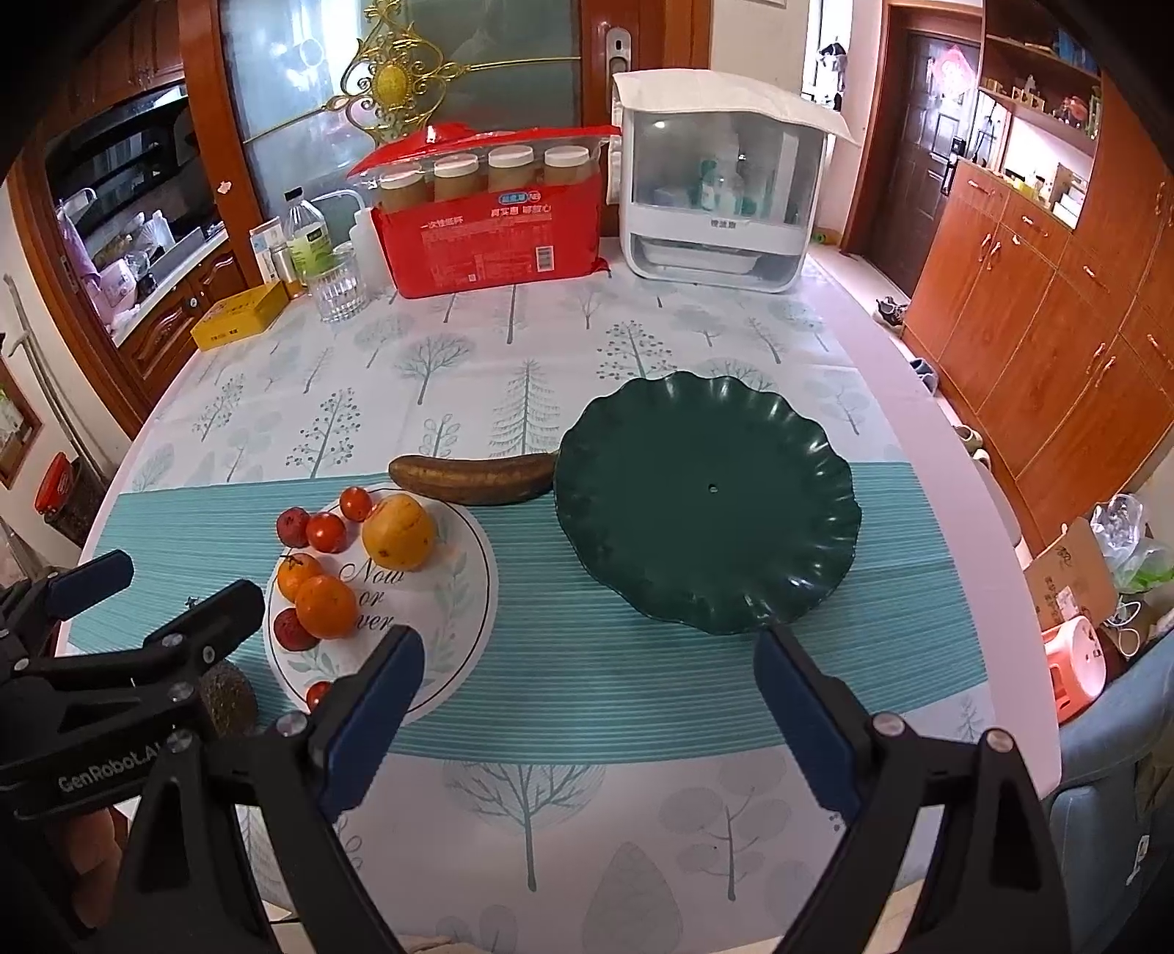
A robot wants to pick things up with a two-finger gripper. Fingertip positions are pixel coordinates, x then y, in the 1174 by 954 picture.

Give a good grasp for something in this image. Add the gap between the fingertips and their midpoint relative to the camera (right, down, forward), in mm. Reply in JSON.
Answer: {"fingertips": [[300, 564], [321, 506]], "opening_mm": 58, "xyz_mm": [-234, 25, 326]}

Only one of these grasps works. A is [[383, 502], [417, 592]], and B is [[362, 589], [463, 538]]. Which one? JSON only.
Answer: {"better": "A", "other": "slips"}

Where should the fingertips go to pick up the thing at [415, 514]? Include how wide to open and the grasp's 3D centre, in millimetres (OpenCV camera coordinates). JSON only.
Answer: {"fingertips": [[356, 569], [450, 511]], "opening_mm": 83, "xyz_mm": [-134, 26, 304]}

